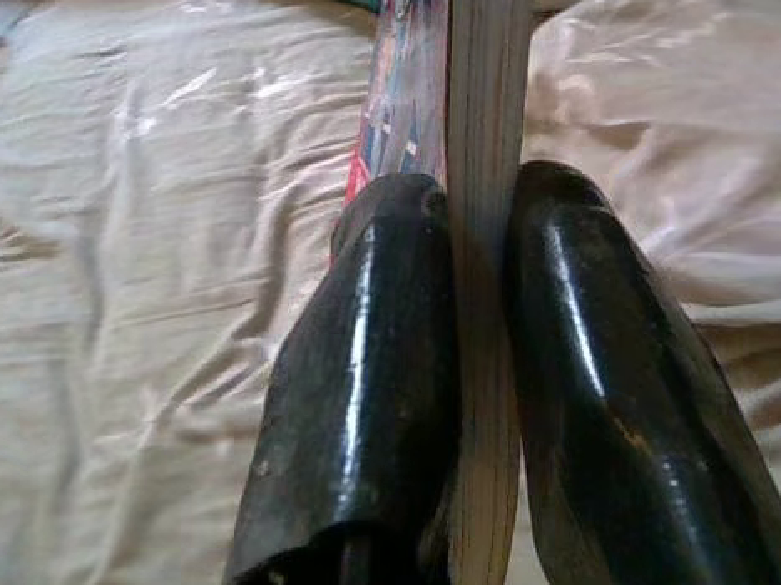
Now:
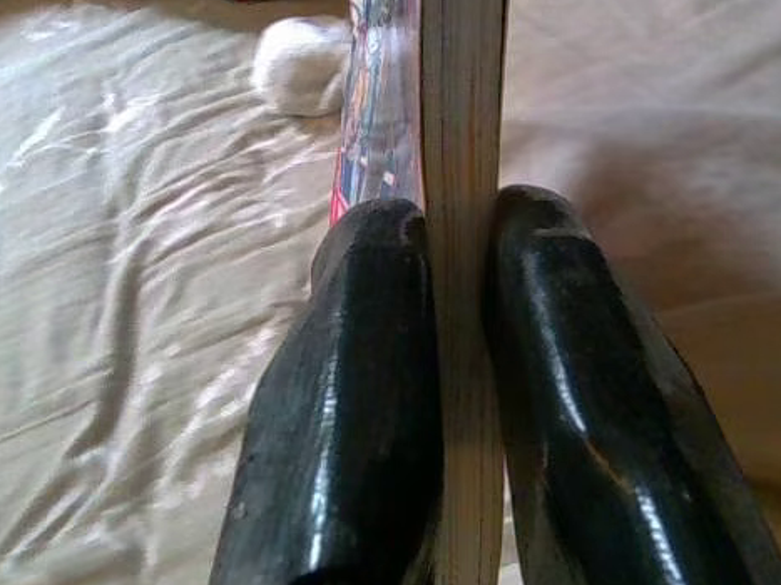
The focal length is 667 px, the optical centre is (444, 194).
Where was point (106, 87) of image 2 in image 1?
[257, 61]
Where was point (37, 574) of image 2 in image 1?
[214, 420]
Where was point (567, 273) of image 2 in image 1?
on the gripper
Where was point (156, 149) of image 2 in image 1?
[306, 118]
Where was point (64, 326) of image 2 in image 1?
[220, 239]
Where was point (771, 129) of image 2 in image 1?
out of view
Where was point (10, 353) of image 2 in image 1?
[168, 251]
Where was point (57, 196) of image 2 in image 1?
[210, 137]
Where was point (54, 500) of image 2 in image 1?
[219, 369]
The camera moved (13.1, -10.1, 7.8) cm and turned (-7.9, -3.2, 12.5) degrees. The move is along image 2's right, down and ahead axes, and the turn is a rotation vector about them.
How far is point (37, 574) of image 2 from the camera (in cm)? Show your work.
Same point in image 1: (214, 420)
Lens distortion: small
Without the rotation = (214, 420) rotated by (7.9, 3.2, -12.5) degrees = (304, 357)
Parallax in x = 304 - 37 = 267 px
Pixels from centre = 304 - 444 = -140 px
Depth = (focal length · move right - pixels from centre · move ahead) / parallax = (667 · 13.1 - (-140) · 7.8) / 267 = (8737.7 - (-1092)) / 267 = 9829.7 / 267 = 36.8 cm
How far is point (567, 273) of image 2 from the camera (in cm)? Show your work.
Same point in image 1: it moves with the camera, so can't triangulate
Depth ≈ 7.0 cm
